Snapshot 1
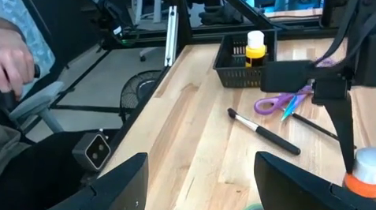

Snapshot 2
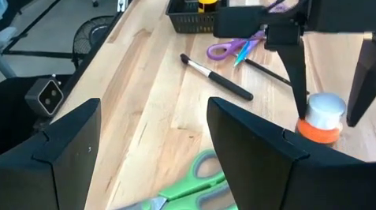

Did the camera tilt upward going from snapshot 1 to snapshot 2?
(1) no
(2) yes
(1)
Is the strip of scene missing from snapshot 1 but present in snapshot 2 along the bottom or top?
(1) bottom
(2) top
(1)
